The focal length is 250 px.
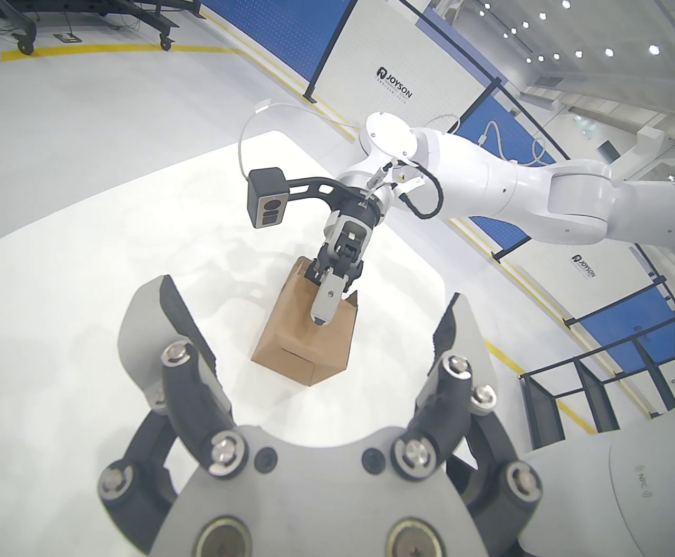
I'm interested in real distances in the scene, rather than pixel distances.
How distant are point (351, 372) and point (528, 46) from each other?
5.63 meters

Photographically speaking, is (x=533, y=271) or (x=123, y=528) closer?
(x=123, y=528)

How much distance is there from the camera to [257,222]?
27.1cm

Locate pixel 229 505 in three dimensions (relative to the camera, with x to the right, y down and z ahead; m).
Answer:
(-0.019, 0.046, 0.049)

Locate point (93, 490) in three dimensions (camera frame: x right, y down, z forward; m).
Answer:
(-0.168, 0.152, 0.164)

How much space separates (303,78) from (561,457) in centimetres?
337.3

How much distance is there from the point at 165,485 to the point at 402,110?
122.03 inches

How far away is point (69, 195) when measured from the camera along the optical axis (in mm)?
864

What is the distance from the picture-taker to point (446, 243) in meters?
2.51

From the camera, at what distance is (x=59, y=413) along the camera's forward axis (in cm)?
17.7

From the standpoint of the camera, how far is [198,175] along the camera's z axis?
1.281 ft

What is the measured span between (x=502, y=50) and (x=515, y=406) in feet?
16.40

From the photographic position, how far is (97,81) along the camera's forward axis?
1222mm

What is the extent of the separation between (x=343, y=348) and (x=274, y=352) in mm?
73

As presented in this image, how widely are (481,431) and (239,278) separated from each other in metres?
0.31

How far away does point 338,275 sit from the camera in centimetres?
25.1

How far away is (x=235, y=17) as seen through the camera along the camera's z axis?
242.7cm

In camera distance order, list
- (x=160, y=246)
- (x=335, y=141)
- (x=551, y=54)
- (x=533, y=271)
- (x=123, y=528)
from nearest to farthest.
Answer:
(x=123, y=528) < (x=160, y=246) < (x=335, y=141) < (x=533, y=271) < (x=551, y=54)

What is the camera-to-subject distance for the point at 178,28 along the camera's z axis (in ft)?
6.79

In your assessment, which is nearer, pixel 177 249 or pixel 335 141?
pixel 177 249

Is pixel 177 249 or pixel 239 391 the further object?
pixel 177 249

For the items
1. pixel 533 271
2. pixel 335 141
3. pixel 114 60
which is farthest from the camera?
pixel 533 271

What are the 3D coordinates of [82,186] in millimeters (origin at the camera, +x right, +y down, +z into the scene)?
(-920, -368, 904)
